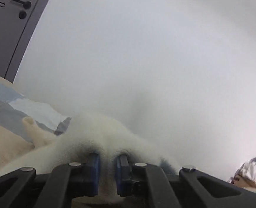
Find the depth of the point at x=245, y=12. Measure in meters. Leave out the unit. 1.24
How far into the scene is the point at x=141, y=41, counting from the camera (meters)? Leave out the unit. 1.24
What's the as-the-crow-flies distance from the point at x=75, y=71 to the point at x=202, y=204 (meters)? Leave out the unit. 1.23
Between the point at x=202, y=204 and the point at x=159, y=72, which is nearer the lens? point at x=202, y=204
